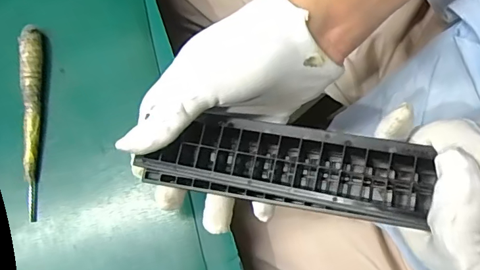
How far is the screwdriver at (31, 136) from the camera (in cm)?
35.3
